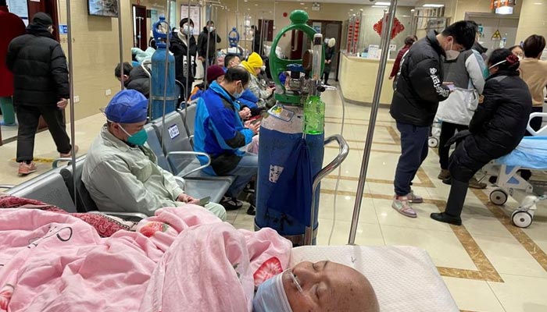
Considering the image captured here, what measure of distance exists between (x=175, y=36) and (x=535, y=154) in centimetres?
453

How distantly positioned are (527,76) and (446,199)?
1578 mm

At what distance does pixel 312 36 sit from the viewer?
204 cm

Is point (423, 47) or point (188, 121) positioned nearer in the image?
point (423, 47)

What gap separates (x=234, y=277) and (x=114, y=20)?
720 centimetres

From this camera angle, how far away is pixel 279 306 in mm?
1212

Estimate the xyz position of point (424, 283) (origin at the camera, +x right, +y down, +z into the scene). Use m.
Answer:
(0.54, 0.46, 1.47)

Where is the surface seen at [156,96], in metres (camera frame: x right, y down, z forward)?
(-1.33, -0.68, 4.69)

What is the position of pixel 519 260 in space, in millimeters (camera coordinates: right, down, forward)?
(1758, 752, 2955)

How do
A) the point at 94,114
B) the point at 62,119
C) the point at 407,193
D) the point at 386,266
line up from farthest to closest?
the point at 94,114 → the point at 62,119 → the point at 407,193 → the point at 386,266

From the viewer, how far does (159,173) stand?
8.05ft

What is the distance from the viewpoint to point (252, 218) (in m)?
3.37

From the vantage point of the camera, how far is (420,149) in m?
3.43

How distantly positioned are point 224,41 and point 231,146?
11237mm

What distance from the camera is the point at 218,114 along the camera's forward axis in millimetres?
3010

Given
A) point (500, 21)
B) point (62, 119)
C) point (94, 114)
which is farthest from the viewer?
point (500, 21)

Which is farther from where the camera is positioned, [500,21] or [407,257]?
[500,21]

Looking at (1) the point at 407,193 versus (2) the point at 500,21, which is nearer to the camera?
(1) the point at 407,193

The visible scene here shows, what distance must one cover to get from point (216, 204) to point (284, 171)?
0.66m

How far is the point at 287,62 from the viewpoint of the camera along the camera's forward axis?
214 centimetres

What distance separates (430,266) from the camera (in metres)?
1.57

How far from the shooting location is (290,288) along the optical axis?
4.00ft

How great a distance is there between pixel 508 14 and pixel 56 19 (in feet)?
27.5
